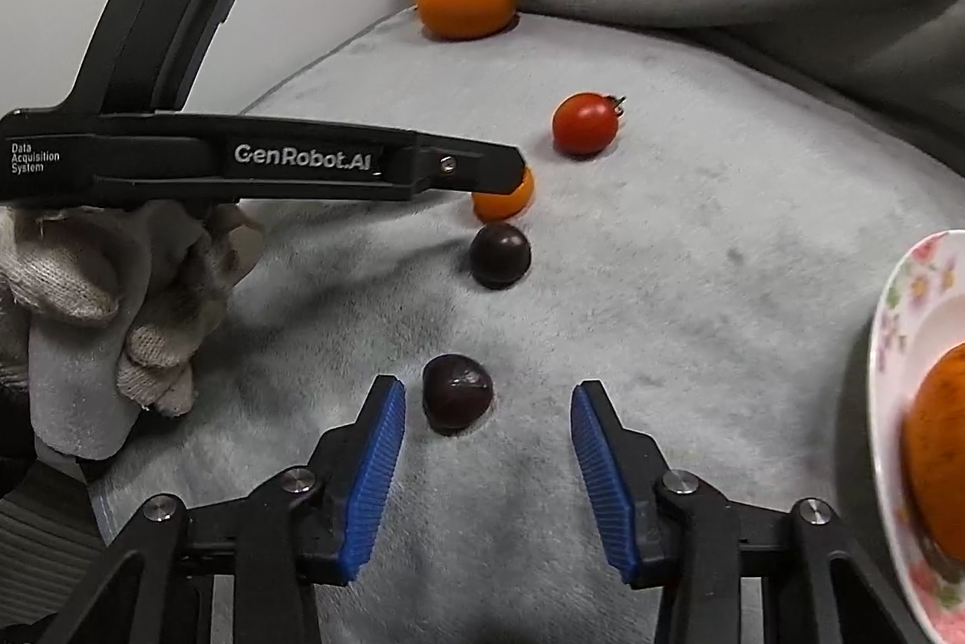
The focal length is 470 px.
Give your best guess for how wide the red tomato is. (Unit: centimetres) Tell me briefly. The red tomato: about 3.2 centimetres.
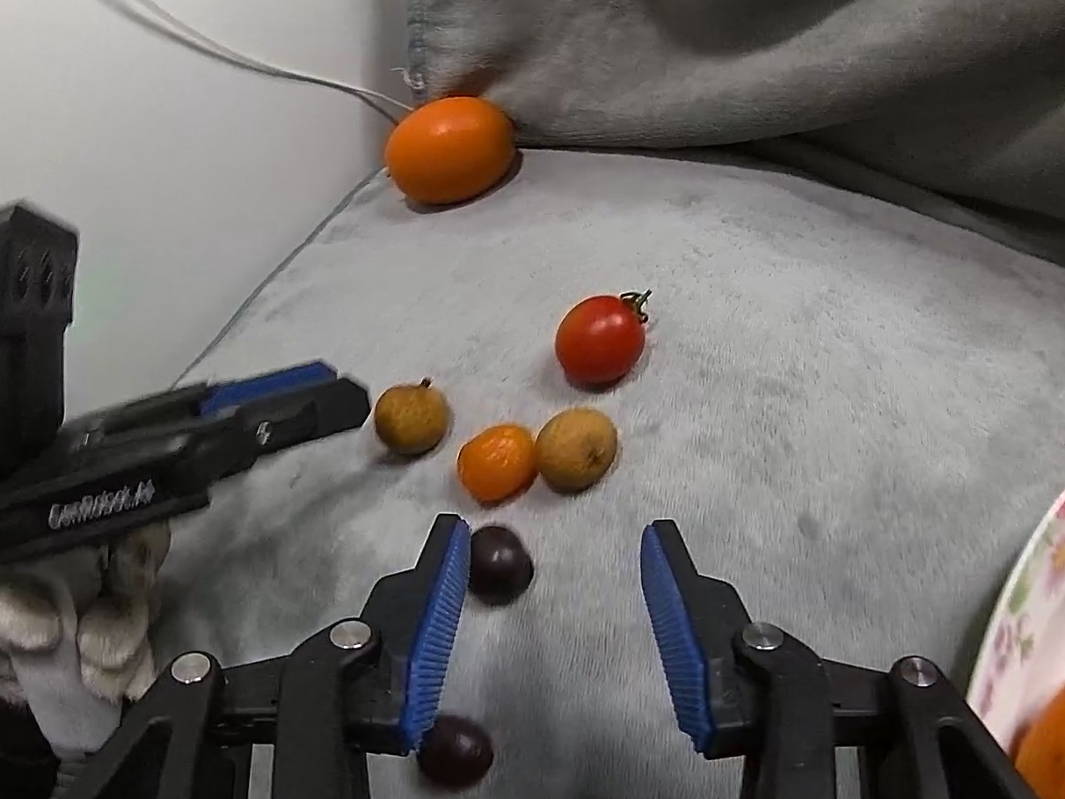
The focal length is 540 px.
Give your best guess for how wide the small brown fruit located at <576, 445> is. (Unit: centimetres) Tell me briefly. The small brown fruit located at <576, 445>: about 2.8 centimetres.
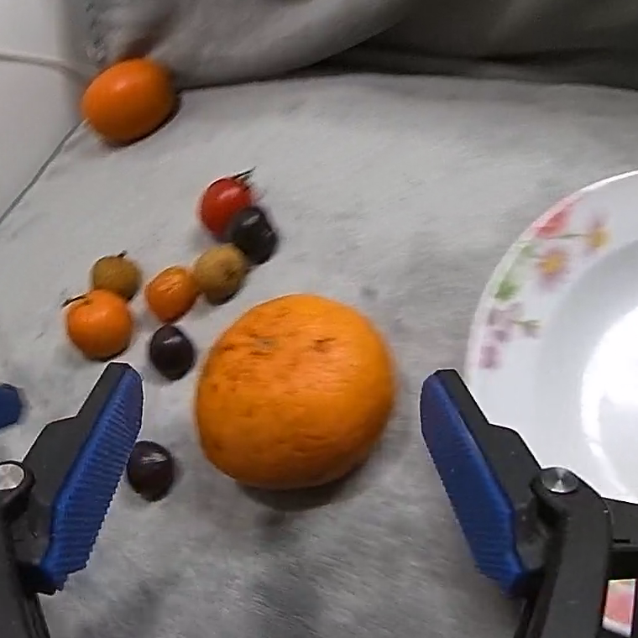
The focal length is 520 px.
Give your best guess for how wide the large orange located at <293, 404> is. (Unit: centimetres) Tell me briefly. The large orange located at <293, 404>: about 6.5 centimetres.
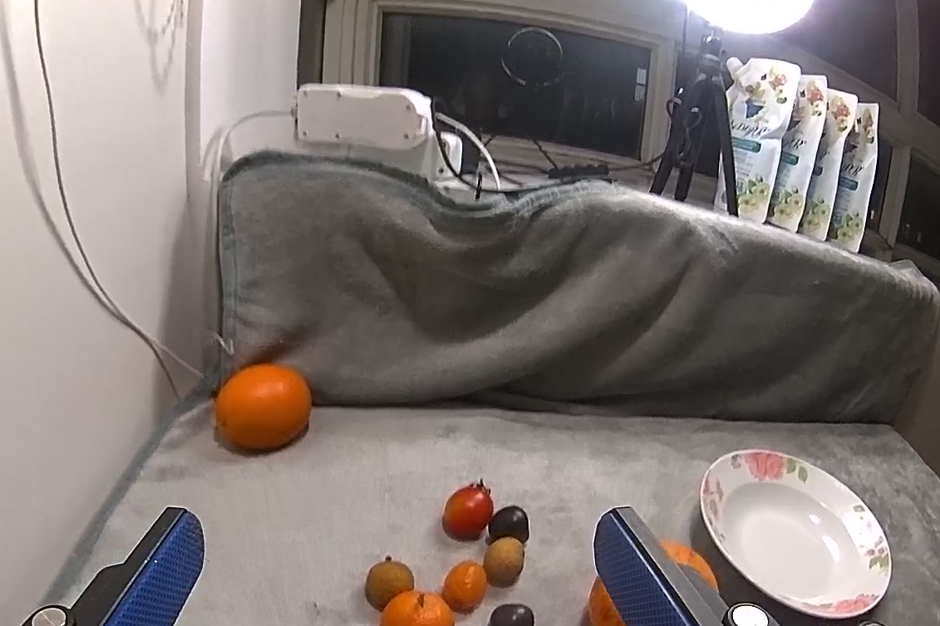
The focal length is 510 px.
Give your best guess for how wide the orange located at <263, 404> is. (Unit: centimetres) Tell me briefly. The orange located at <263, 404>: about 7.4 centimetres.
